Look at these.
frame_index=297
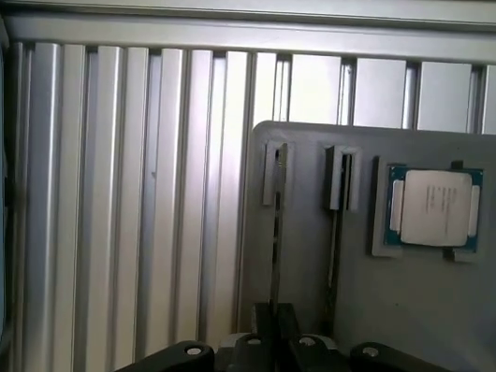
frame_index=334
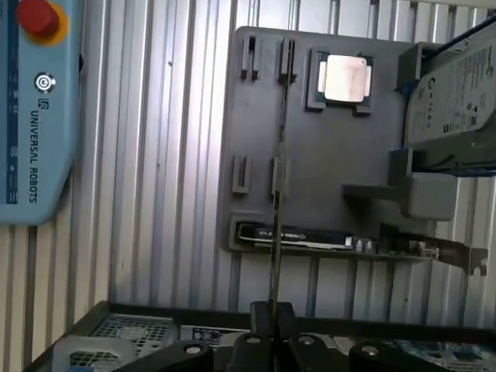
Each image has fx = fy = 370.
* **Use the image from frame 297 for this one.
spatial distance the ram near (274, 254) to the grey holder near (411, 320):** 9.1 cm
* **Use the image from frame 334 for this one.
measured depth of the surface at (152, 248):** 35.6 cm
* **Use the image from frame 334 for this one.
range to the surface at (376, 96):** 35.3 cm
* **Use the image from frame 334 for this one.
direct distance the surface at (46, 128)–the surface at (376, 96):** 29.8 cm
